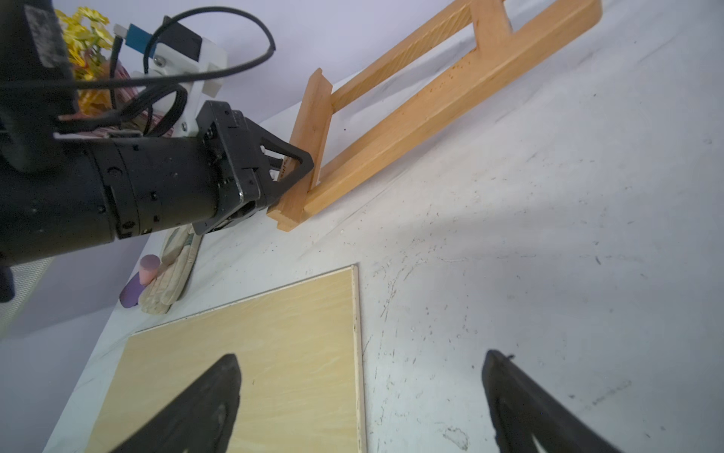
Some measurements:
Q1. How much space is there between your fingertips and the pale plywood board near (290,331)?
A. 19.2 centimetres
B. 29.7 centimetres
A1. A

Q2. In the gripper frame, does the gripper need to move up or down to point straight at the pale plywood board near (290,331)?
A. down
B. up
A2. A

